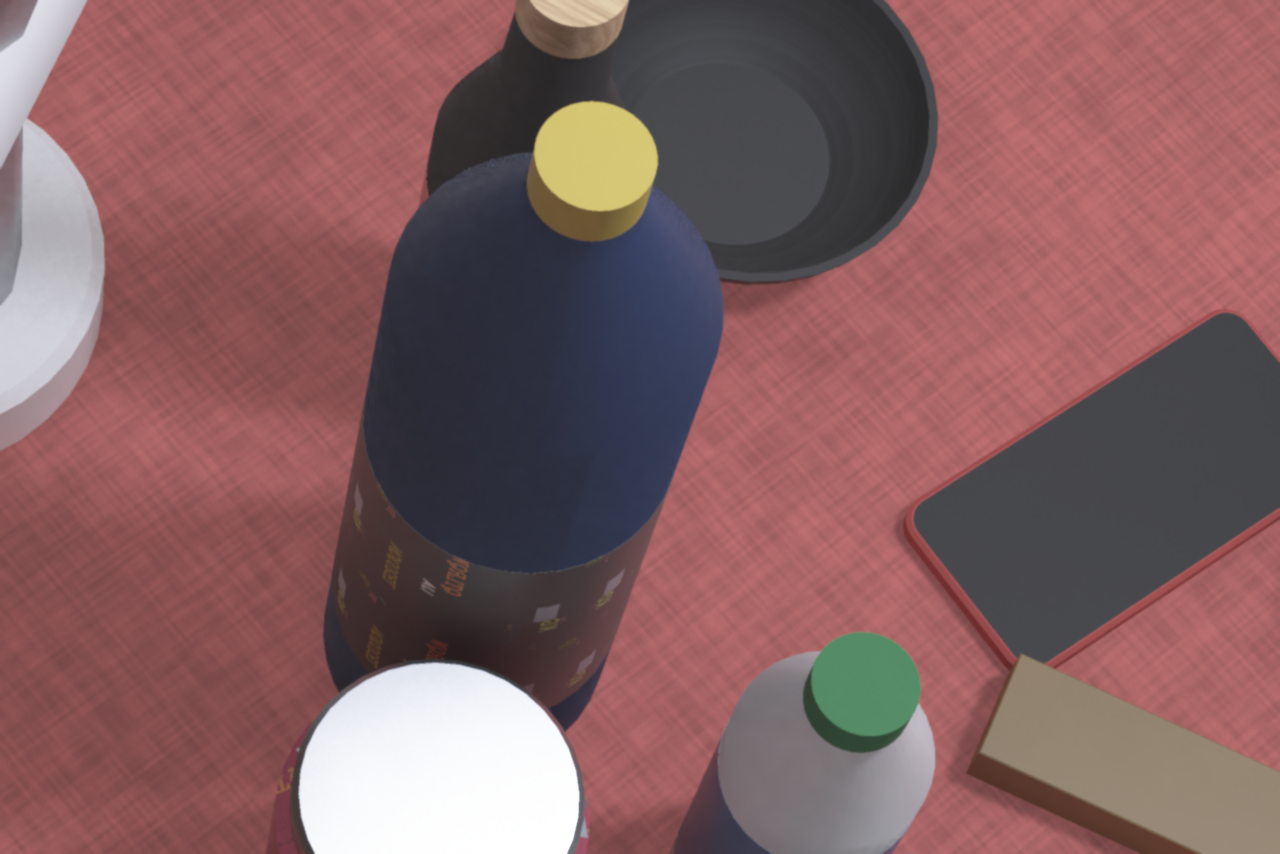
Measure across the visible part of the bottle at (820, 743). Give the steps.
Physical size: about 6.0 cm
Endpoints: (719, 743), (933, 743)
Size in pixels = 933 - 719 = 214 px
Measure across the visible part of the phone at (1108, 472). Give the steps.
Physical size: about 7.0 cm
Endpoints: (1064, 405), (1181, 584)
Size in pixels = sqrt((1181 - 1064)^2 + (584 - 405)^2) = 214 px
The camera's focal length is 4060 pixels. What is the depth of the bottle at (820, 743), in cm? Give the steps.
Distance from the camera = focal length * physical size / size in pixels = 4060 * 6.0 / 214 = 113.8 cm
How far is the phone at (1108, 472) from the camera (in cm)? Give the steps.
Distance from the camera = focal length * physical size / size in pixels = 4060 * 7.0 / 214 = 132.8 cm
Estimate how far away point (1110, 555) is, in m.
1.293
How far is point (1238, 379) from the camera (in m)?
1.326
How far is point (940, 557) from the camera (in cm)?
128.4
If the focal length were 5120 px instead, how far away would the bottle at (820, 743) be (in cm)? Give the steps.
Distance from the camera = focal length * physical size / size in pixels = 5120 * 6.0 / 214 = 143.6 cm
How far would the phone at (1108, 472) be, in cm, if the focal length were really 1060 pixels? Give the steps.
Distance from the camera = focal length * physical size / size in pixels = 1060 * 7.0 / 214 = 34.7 cm
